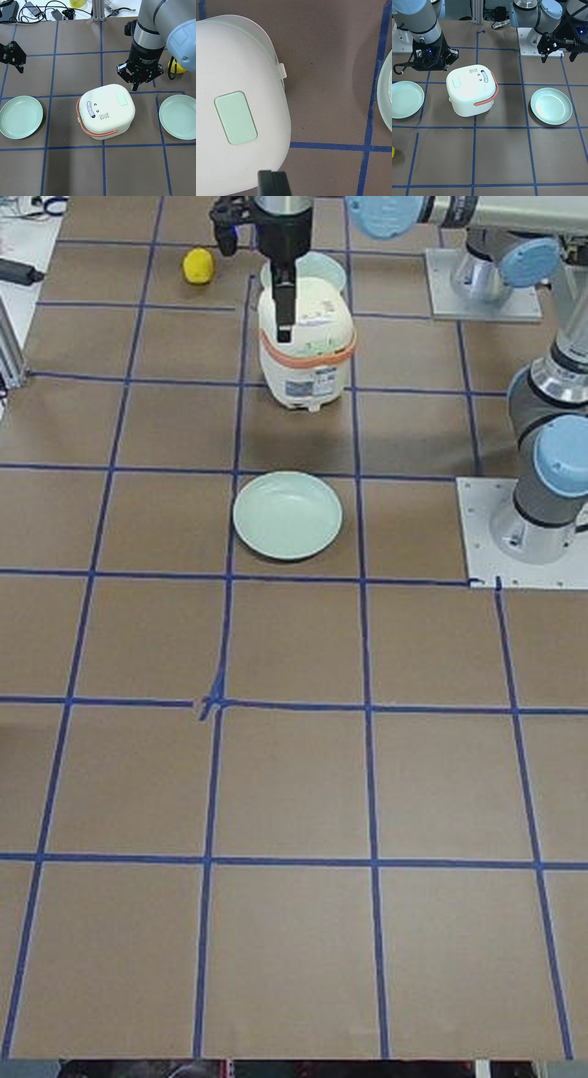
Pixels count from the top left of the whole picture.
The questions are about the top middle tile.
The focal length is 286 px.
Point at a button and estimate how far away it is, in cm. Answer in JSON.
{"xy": [234, 117], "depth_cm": 23.3}
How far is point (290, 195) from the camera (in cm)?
13.1
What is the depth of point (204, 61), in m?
0.22
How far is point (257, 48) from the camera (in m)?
0.24
